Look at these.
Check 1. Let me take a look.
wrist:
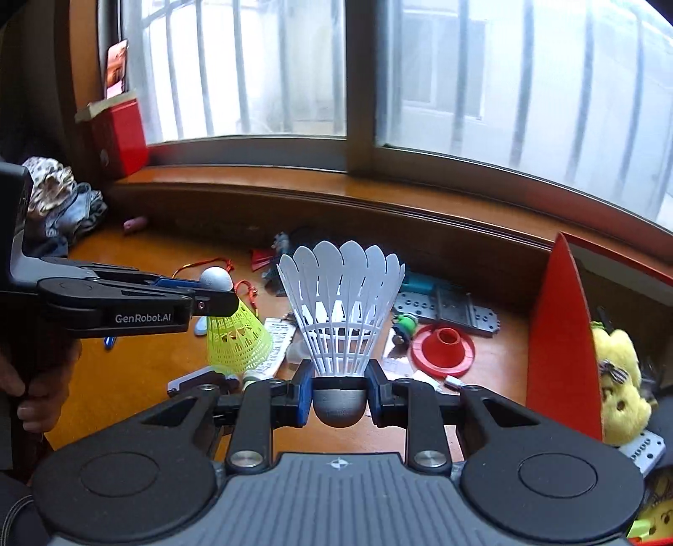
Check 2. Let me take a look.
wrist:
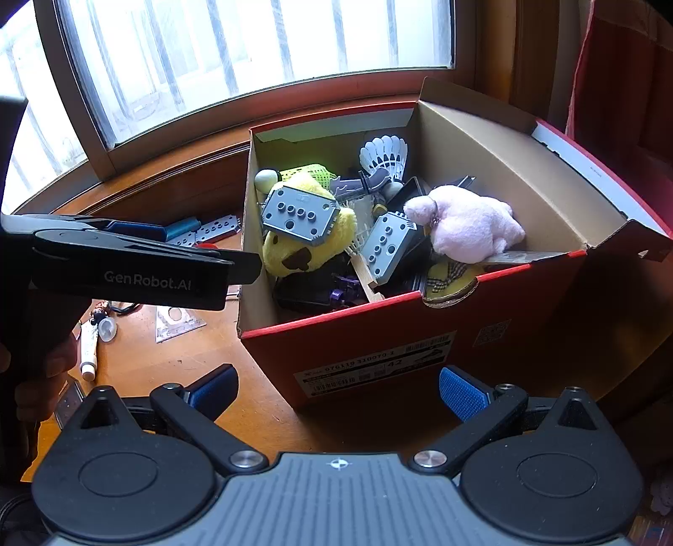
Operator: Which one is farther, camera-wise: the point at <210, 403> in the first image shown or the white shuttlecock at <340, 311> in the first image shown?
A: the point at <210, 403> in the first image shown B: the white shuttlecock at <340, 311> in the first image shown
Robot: B: the white shuttlecock at <340, 311> in the first image shown
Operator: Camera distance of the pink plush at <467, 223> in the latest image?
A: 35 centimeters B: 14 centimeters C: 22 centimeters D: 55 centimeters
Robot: C: 22 centimeters
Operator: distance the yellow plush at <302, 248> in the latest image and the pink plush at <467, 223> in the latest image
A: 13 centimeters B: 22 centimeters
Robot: A: 13 centimeters
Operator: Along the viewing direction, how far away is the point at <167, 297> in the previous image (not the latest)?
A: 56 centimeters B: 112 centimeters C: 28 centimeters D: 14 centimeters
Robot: D: 14 centimeters
